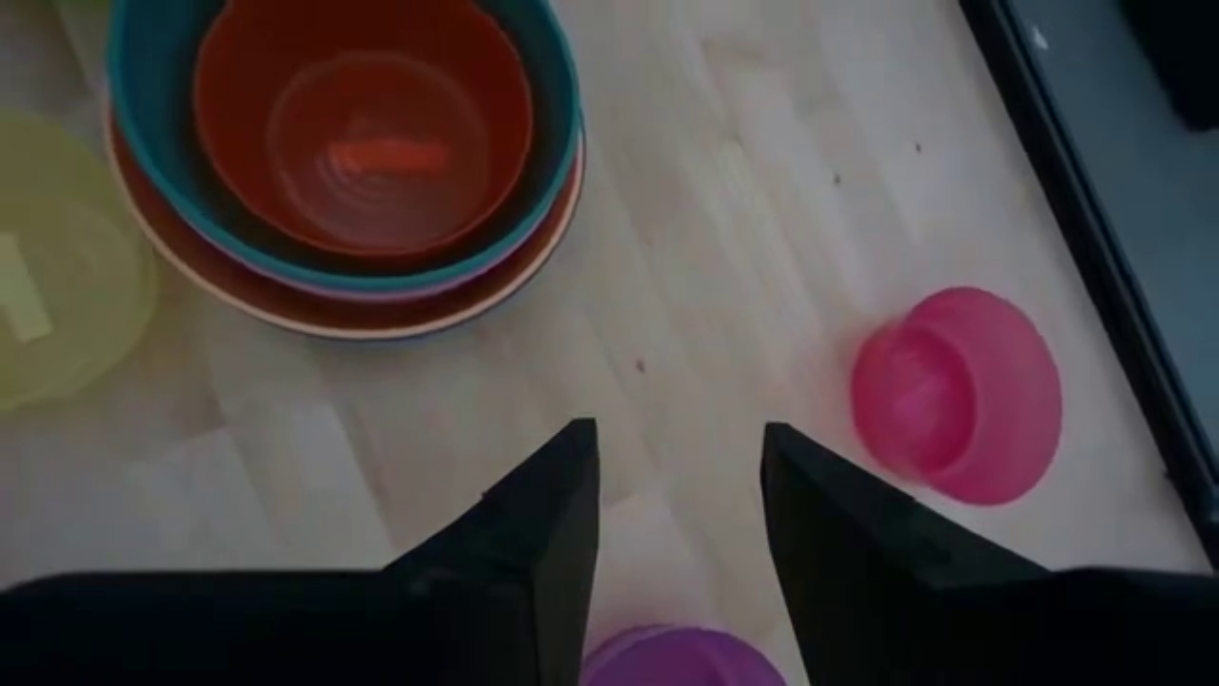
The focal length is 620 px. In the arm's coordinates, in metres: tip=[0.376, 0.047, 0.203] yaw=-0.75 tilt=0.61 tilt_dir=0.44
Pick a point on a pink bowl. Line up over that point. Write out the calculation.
Pink bowl: pixel (955, 380)
Spot straight below the gripper: (529, 464)
Gap right in the image ≈ 0.265 m
Gap up in the image ≈ 0.053 m
Image right, in the arm's axes = (cos(yaw), sin(yaw)) = (cos(-0.75), sin(-0.75)) = (0.732, -0.682)
Image up, in the arm's axes = (-sin(yaw), cos(yaw)) = (0.682, 0.732)
Move = gap right · image right + gap up · image up = 0.265 · (0.732, -0.682) + 0.053 · (0.682, 0.732) = (0.230, -0.142) m
Target = tip + move = (0.376, 0.047) + (0.230, -0.142) = (0.606, -0.095) m
Distance to move = √(0.230² + (-0.142)²) = 0.270 m
Already lined up (within 0.02 m)? 0.270 ≥ 0.02, so no
